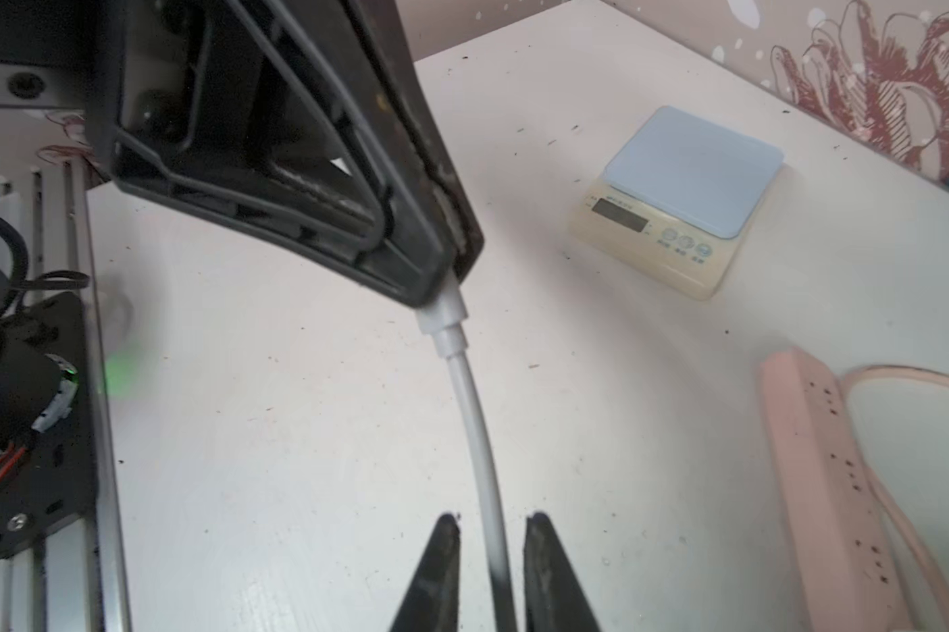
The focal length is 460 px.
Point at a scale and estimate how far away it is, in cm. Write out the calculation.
Position in the image: (667, 208)
Edge pixels: (613, 158), (747, 229)
Size in pixels = √((747 - 613)² + (229 - 158)²) = 152 px
True size ≈ 12.6 cm
Depth = focal length · true size / size in pixels = 460 · 12.6 / 152 = 38.1 cm
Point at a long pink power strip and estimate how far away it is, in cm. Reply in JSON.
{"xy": [833, 510], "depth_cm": 24.6}
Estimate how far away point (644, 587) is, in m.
0.262
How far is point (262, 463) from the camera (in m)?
0.315
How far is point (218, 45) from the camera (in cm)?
8.6
